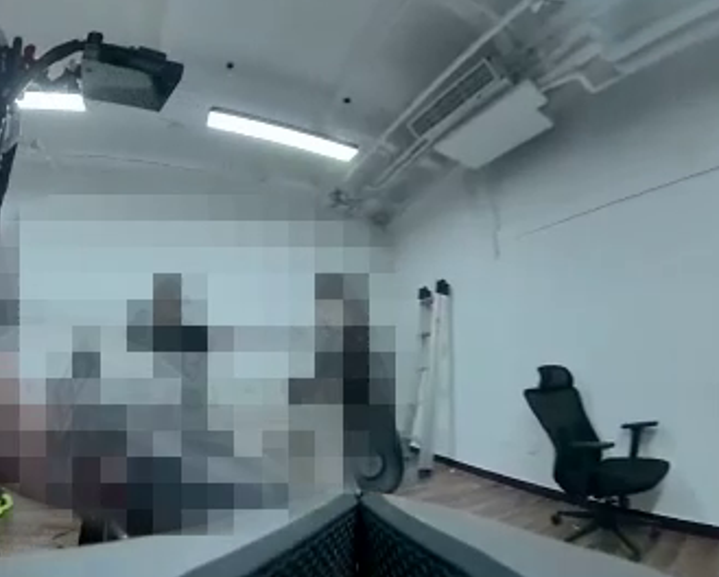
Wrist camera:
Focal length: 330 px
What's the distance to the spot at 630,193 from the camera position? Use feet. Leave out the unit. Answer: 5.8
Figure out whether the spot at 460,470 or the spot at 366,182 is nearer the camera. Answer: spot at 460,470
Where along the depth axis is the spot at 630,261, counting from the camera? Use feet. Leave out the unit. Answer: 5.7
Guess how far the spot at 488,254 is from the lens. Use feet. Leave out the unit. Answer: 9.3
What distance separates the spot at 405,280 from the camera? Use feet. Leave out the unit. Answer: 12.7
